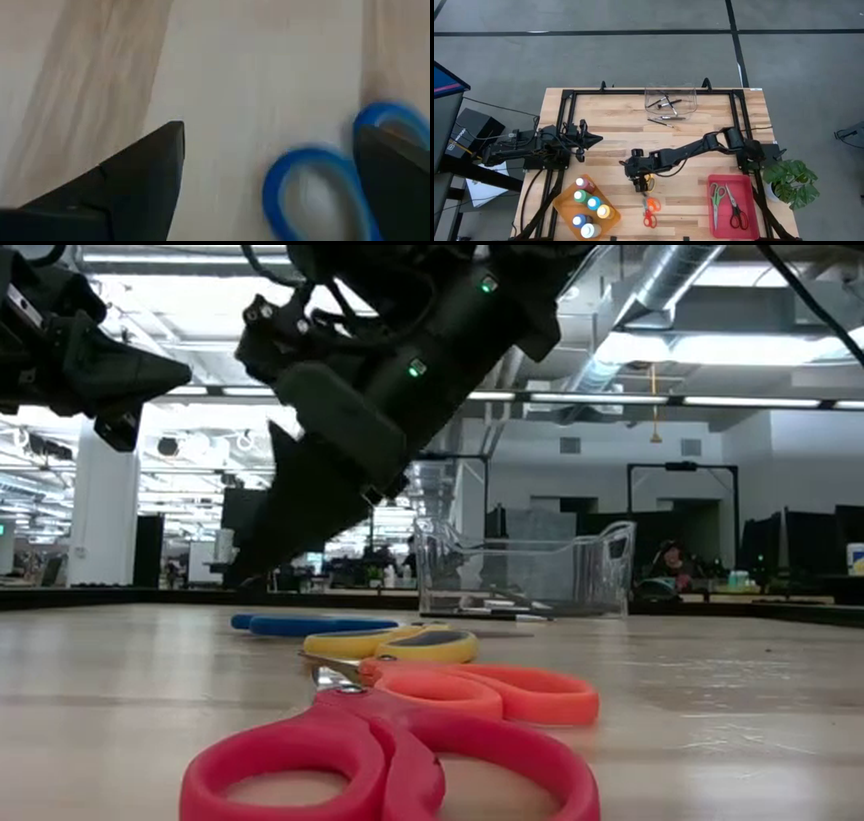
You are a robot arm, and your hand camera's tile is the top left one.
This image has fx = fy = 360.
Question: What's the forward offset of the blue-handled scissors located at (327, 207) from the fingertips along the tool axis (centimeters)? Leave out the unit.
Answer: 1.9

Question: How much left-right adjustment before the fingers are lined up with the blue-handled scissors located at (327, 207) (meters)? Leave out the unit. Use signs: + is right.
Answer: +0.025

